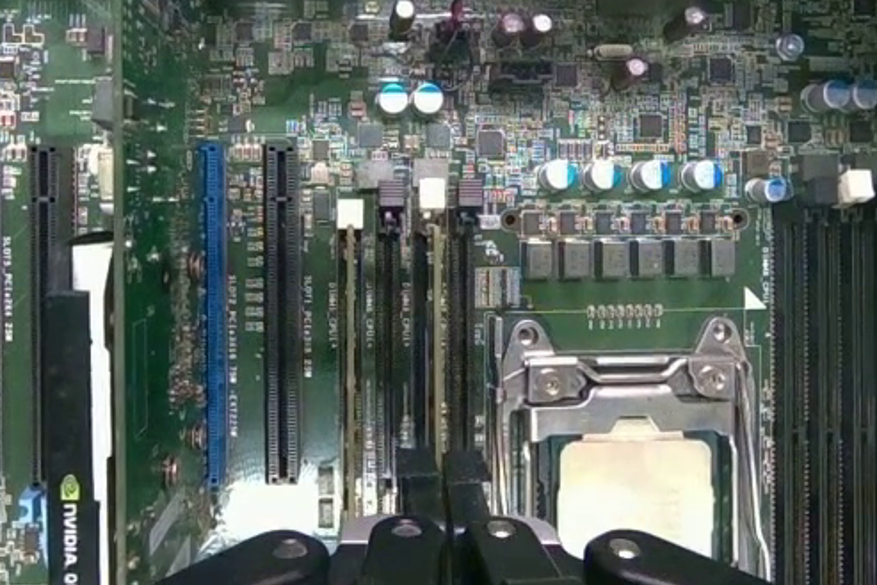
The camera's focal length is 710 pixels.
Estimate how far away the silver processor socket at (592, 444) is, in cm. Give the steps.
True span: about 7.4 cm
Edges: (491, 444), (756, 446)
Span in the image = sqrt((756 - 491)^2 + (446 - 444)^2) = 265 px
Depth = focal length * true span / span in the image = 710 * 7.4 / 265 = 19.8 cm
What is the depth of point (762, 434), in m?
0.201
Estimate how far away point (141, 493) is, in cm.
13.0
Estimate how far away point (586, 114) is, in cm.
19.9
